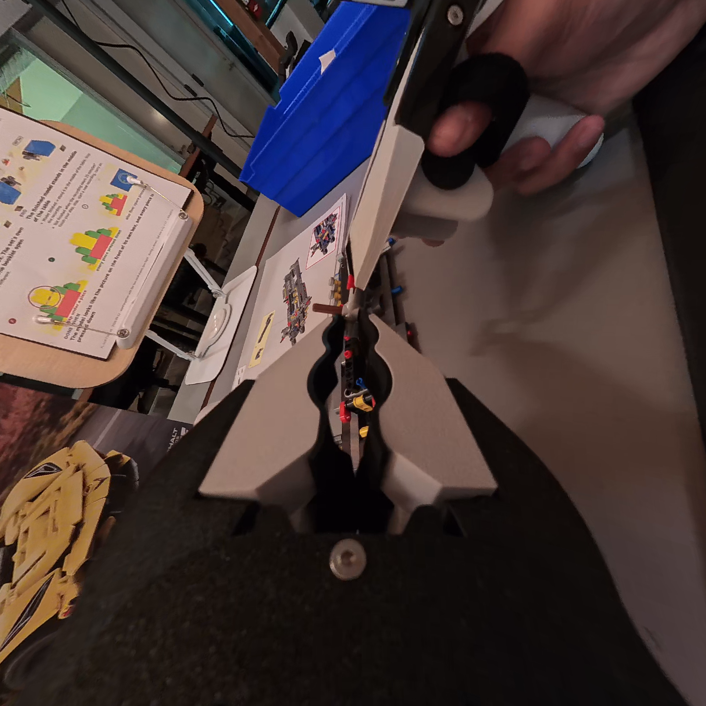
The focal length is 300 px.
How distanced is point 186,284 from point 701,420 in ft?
7.93

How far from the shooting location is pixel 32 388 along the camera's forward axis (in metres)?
1.03

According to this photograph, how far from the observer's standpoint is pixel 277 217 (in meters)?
0.59

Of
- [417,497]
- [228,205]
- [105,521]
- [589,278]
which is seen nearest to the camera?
[417,497]

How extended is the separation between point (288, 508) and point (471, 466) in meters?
0.04

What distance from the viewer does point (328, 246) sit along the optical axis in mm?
372

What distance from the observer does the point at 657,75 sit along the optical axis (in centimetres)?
15.4

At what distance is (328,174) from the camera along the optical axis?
1.375 feet

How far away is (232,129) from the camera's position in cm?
429.9

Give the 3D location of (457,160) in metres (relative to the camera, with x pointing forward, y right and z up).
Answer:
(0.132, 0.047, 0.086)

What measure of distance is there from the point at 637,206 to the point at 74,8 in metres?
5.75

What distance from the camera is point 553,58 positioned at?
0.13m

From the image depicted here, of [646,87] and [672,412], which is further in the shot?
[646,87]

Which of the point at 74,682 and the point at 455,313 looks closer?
the point at 74,682

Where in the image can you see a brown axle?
(326, 307)

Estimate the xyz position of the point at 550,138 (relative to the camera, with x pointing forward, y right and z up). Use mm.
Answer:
(151, 101, 110)

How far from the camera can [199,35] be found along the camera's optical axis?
414.1cm

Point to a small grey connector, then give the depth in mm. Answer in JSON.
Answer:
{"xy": [348, 312], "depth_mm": 143}

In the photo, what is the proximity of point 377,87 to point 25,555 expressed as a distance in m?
0.57
